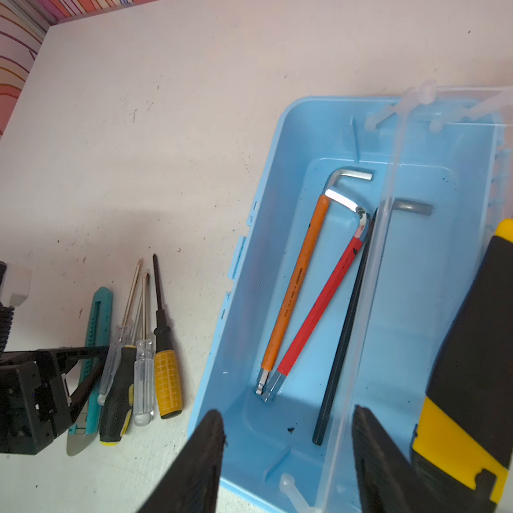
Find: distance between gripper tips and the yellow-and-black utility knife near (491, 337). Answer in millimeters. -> 112 millimetres
